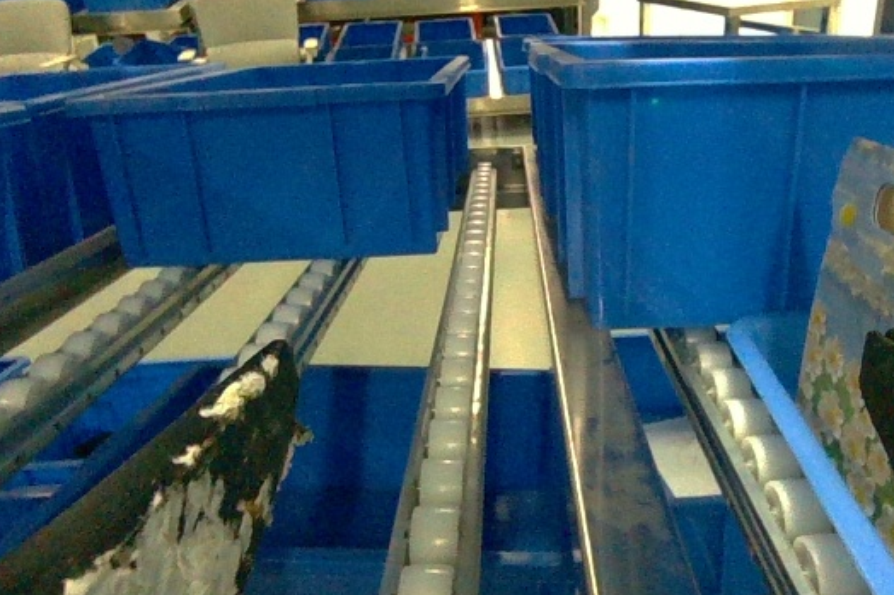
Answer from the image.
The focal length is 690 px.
As far as I can tell, the conveyor at x=451, y=363 is 0.464 m from the camera.
The end effector points straight at the conveyor at x=451, y=363 after shifting 0.058 m to the left and 0.257 m down.
